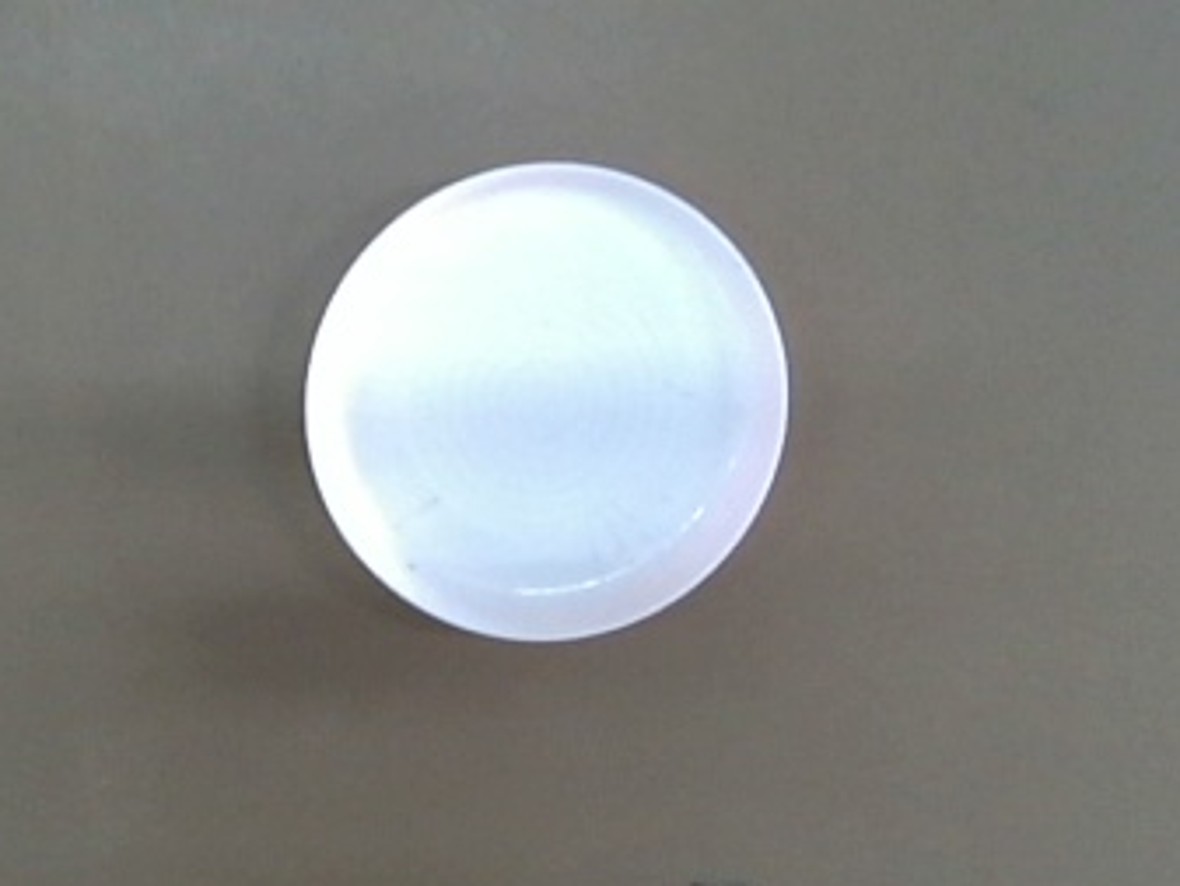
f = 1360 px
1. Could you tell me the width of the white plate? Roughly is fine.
7 inches
